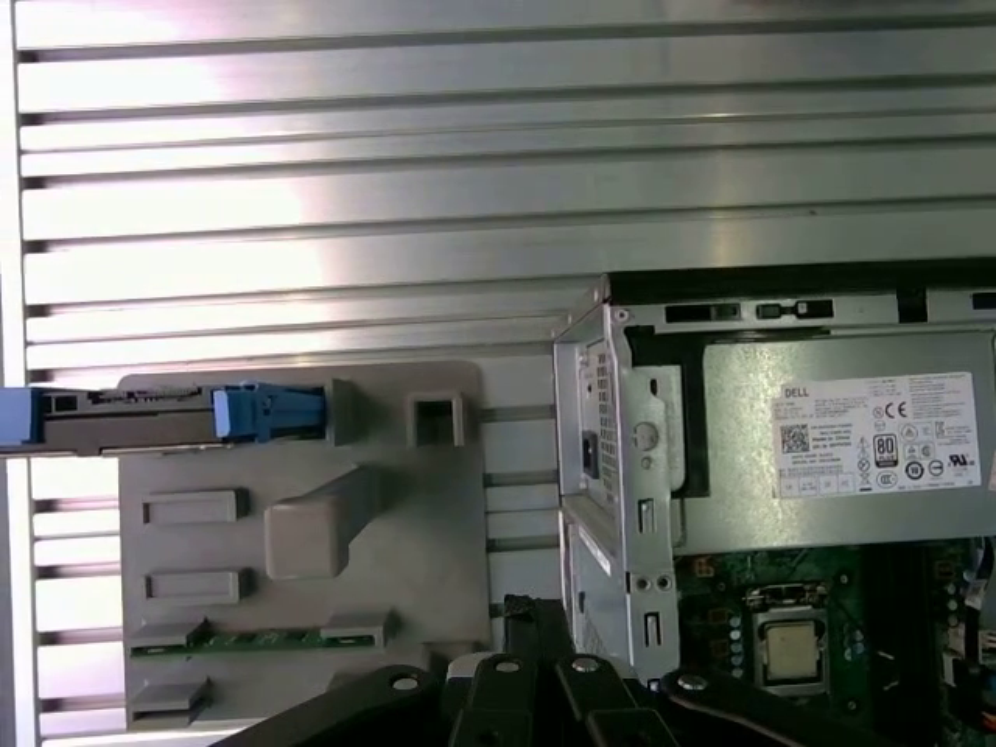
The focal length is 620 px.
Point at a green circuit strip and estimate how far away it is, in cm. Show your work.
Pixel: (257, 641)
Endpoints: (154, 646), (368, 636)
Apparent size = sqrt((368 - 154)**2 + (646 - 636)**2) = 214 px
Physical size ~ 11.9 cm
Distance from the camera = focal length * physical size / apparent size = 620 * 11.9 / 214 = 34.5 cm
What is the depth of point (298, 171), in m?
0.38
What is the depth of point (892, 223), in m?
0.39
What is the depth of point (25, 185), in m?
0.38
